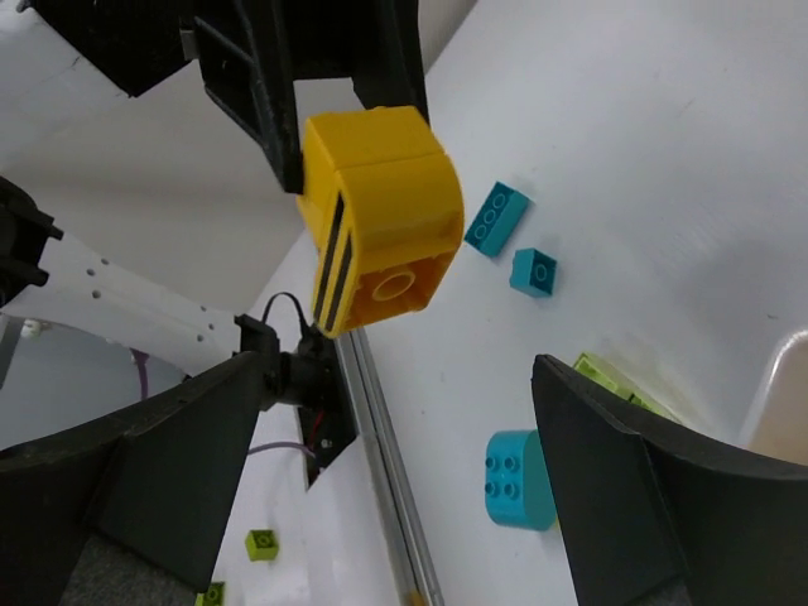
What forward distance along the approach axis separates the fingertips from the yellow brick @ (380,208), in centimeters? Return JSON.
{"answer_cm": 1.1}
